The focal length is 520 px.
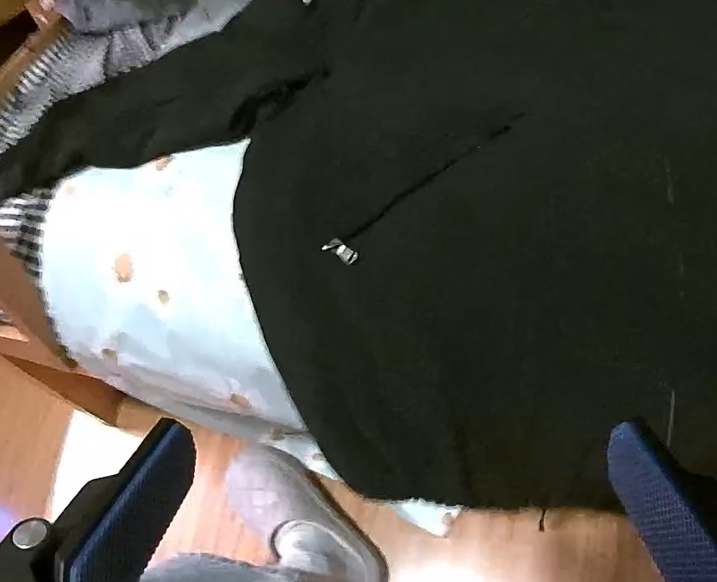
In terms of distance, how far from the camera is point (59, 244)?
43.8 cm

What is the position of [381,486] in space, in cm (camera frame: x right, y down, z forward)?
(1.5, 13.8, 34.0)

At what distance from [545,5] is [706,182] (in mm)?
316

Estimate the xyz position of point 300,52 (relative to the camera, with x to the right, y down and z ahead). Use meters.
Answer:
(-0.075, -0.291, 0.568)

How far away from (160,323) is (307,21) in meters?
0.45

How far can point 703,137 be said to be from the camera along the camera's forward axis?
0.37m

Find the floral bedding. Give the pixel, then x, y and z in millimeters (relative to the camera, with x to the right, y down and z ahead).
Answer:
[144, 266], at (-187, -21, 412)

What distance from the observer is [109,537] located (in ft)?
0.25

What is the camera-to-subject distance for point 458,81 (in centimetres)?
48.6

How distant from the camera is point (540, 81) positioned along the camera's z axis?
458 millimetres

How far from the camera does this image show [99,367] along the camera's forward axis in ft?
1.57

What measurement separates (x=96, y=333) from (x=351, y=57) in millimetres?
412

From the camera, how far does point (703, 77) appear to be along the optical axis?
1.294 feet

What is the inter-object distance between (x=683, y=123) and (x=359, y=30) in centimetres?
40.3

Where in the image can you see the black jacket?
(579, 232)

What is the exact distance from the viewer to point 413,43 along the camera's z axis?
538mm
